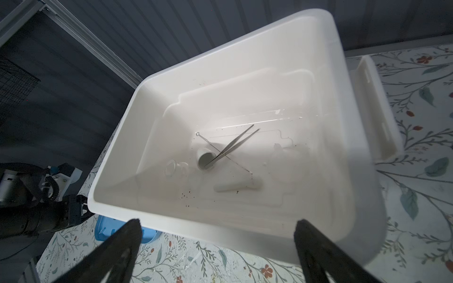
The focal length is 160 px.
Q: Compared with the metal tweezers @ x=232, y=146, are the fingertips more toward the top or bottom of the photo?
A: bottom
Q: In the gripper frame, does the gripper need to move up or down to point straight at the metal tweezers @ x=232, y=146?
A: down
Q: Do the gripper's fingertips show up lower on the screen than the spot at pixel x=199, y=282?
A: no
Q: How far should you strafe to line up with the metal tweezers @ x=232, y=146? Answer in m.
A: right by 0.035
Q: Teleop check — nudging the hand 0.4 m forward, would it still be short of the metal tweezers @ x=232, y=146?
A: no
